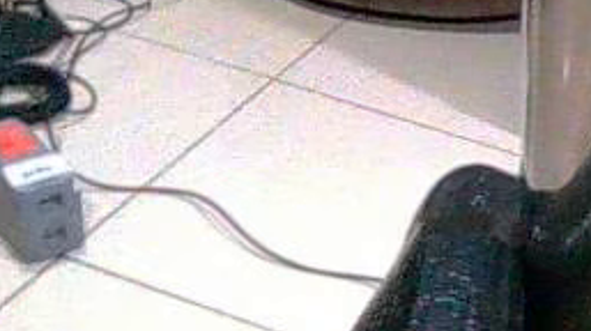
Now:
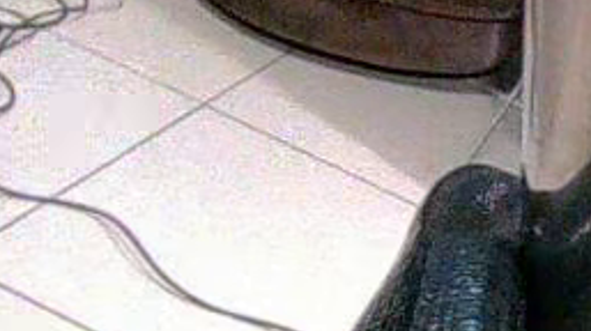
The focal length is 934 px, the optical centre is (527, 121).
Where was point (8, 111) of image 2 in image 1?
[92, 112]
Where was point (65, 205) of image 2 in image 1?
[157, 192]
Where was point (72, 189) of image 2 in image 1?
[162, 176]
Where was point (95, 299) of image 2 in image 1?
[197, 275]
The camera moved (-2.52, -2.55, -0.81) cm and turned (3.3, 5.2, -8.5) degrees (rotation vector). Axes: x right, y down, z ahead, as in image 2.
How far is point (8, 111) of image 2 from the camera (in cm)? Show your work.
Match in image 1: (92, 112)
Lens distortion: small
With the camera's turn undone = (92, 112) rotated by (-3.3, -5.2, 8.5) degrees = (-13, 93)
Disparity in x = -13 - 8 = -21 px
Pixels from centre = -13 - 527 = -540 px
Depth = (focal length * move right - pixels from centre * move ahead) / disparity = (934 * (-2.52) - (-540) * (-0.81)) / (-21) = (-2353.68 - 437.4) / (-21) = -2791.08 / (-21) = 132.9 cm
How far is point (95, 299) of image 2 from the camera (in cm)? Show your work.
Match in image 1: (197, 275)
Lens distortion: small
With the camera's turn undone = (197, 275) rotated by (-3.3, -5.2, 8.5) degrees = (70, 278)
Disparity in x = 70 - 95 = -25 px
Pixels from centre = 70 - 527 = -457 px
Depth = (focal length * move right - pixels from centre * move ahead) / disparity = (934 * (-2.52) - (-457) * (-0.81)) / (-25) = (-2353.68 - 370.17) / (-25) = -2723.85 / (-25) = 109.0 cm
